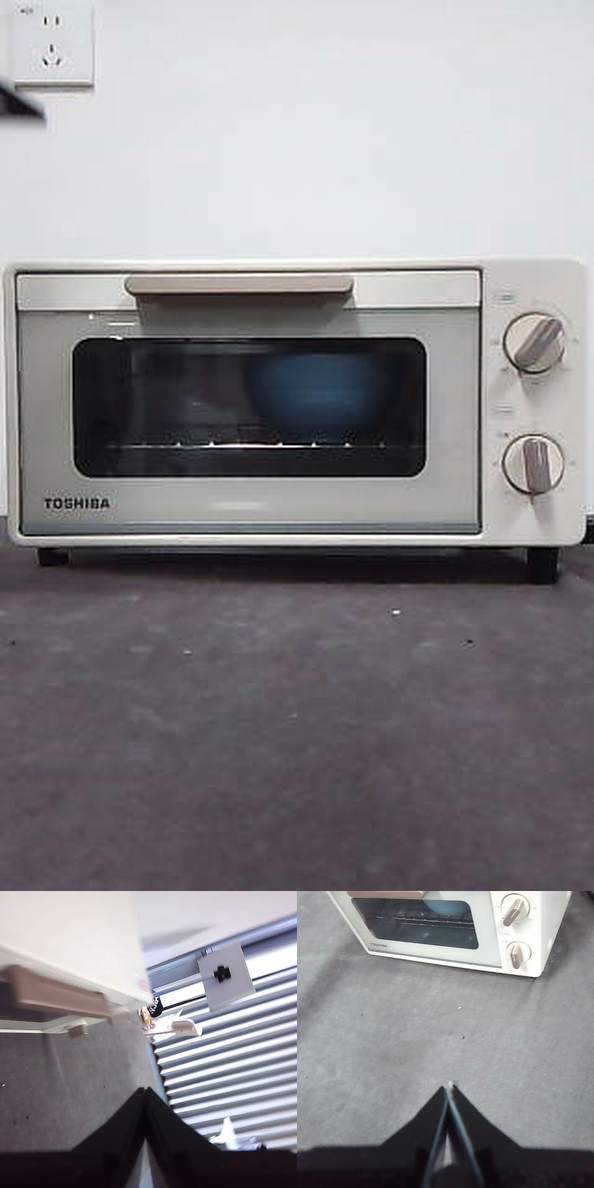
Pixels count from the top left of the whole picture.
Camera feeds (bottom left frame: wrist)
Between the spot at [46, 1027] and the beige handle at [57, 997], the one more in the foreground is the beige handle at [57, 997].
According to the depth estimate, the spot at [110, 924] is 0.333m from the camera.
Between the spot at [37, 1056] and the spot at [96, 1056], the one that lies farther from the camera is the spot at [96, 1056].
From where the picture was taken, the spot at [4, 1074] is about 0.384m away.
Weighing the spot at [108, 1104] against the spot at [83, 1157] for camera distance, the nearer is the spot at [83, 1157].
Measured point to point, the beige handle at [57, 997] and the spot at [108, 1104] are 0.452m apart.
